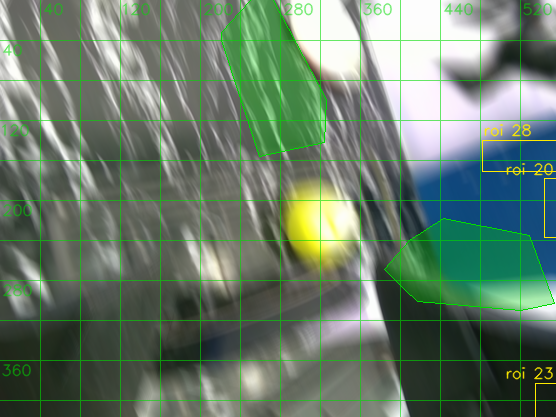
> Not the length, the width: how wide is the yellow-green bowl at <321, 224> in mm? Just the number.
104
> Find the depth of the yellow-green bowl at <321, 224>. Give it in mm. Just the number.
440
